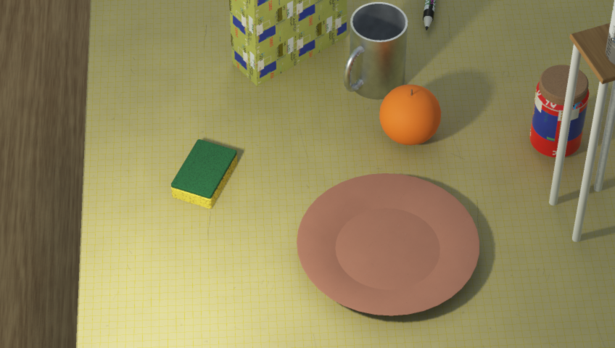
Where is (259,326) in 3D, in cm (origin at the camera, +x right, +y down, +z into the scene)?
(-6.0, 19.3, 220.6)

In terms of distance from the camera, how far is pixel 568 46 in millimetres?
2534

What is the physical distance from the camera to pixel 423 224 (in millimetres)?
2310

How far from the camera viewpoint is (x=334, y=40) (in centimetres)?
253.3

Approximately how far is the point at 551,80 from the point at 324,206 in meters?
0.344

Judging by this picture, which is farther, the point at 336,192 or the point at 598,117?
the point at 336,192

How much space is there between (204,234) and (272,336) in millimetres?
189

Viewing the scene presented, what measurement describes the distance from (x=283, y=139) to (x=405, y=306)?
33.7cm

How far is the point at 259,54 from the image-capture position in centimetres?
244.0

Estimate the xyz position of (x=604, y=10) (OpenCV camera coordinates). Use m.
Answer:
(0.439, -0.242, 2.584)

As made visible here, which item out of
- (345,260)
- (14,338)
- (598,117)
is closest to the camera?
(598,117)

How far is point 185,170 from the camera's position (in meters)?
2.342

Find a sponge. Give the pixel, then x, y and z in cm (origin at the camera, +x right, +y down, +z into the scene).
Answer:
(204,173), at (-13.8, 0.0, 233.9)

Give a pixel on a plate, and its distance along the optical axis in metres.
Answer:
(388, 244), 2.288 metres

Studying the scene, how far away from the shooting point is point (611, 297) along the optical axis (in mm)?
2235

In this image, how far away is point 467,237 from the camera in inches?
89.85

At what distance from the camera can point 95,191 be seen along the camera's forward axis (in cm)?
235.5

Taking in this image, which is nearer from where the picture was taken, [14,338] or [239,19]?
[239,19]

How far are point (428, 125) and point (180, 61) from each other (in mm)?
391
